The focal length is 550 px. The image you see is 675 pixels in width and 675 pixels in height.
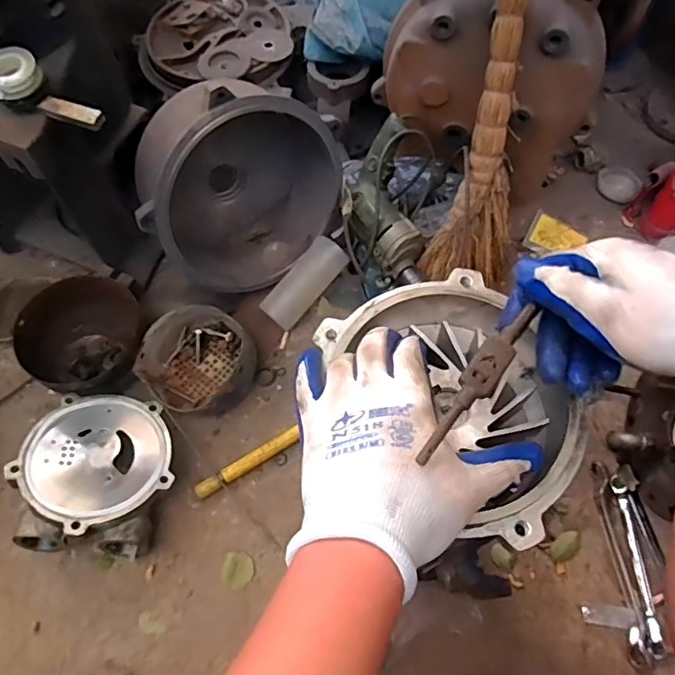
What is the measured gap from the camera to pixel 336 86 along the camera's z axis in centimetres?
102.3

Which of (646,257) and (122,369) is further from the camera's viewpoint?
(122,369)

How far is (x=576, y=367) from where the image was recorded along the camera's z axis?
373 millimetres

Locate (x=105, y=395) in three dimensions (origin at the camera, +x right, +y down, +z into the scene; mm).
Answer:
(-357, 90, 852)

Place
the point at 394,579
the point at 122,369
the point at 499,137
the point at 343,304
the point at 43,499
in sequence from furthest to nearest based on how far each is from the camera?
the point at 343,304, the point at 122,369, the point at 499,137, the point at 43,499, the point at 394,579

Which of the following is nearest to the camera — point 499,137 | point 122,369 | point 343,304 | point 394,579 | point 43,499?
point 394,579

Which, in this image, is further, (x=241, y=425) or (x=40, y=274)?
(x=40, y=274)

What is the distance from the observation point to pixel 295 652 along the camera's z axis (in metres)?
0.27

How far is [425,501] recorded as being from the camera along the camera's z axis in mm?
324

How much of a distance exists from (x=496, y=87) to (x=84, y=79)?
0.56 metres

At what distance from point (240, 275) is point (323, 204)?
8.42 inches

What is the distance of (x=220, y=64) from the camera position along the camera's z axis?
3.319 ft

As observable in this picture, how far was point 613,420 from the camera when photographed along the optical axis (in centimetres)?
86.1

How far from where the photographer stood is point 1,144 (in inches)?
26.01

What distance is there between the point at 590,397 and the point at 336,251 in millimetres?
562

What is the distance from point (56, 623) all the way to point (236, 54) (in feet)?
3.20

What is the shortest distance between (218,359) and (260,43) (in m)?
0.61

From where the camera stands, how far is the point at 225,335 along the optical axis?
36.03 inches

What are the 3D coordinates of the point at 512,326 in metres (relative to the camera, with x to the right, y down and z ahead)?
(0.115, -0.007, 0.365)

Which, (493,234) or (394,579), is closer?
(394,579)

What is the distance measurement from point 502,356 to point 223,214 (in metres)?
0.74

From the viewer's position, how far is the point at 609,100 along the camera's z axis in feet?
3.91

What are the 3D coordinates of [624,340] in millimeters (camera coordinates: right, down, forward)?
(165, 2, 319)
